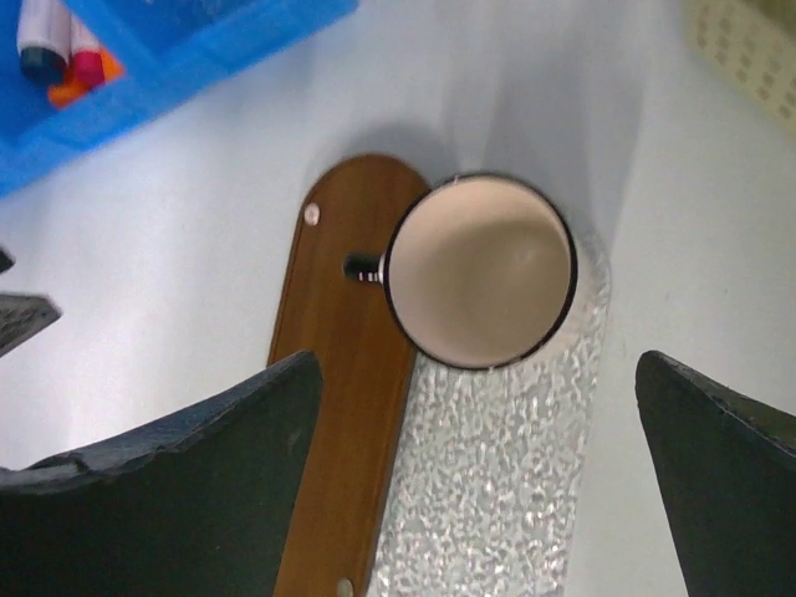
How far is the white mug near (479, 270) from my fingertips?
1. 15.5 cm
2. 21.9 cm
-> 1
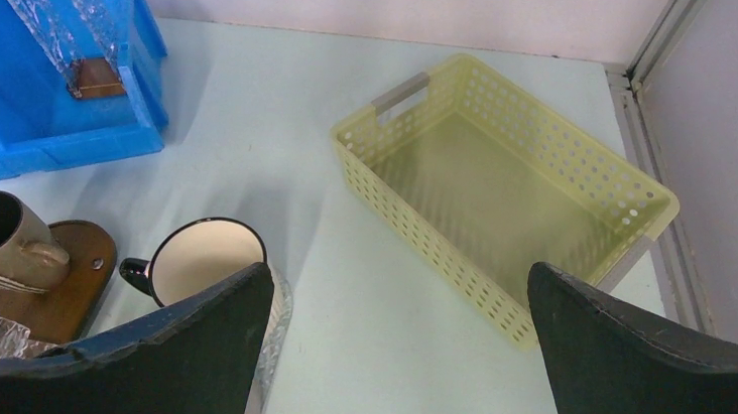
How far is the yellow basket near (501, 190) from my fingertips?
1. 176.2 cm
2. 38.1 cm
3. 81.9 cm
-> 2
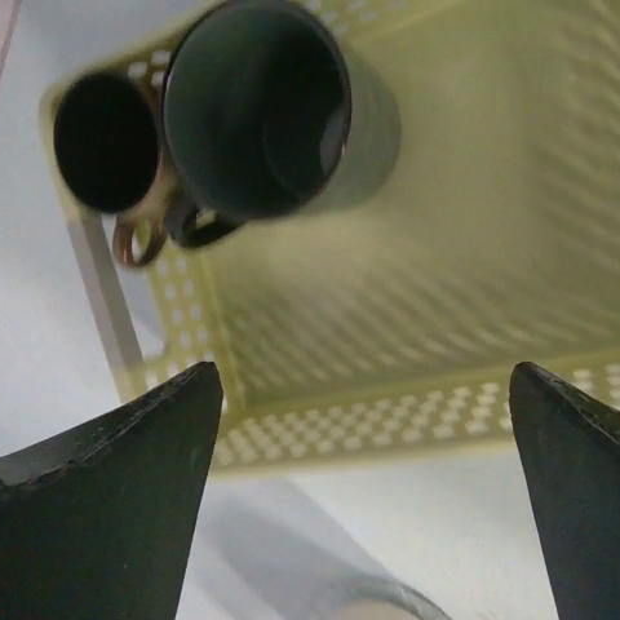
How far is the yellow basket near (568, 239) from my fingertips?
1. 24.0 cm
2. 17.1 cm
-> 2
